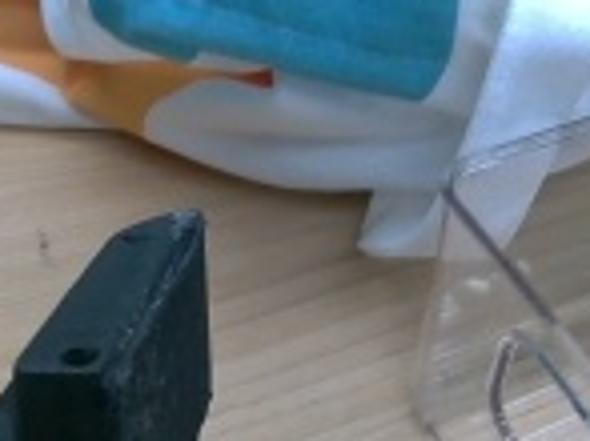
### What's the distance to the surface at (150,438) from the camera position?
Somewhere near 80 mm.

### How far off is the surface at (22,406) from whoever took this picture?
Maybe 72 mm.

### I want the one farther from the camera, the surface at (22,94) or the surface at (539,18).
I think the surface at (22,94).

### The surface at (142,74) farther than the surface at (278,6) by?
The surface at (142,74) is 58 mm farther back.

### What's the z-distance of the surface at (555,118) from the camera?
Depth: 191 mm.

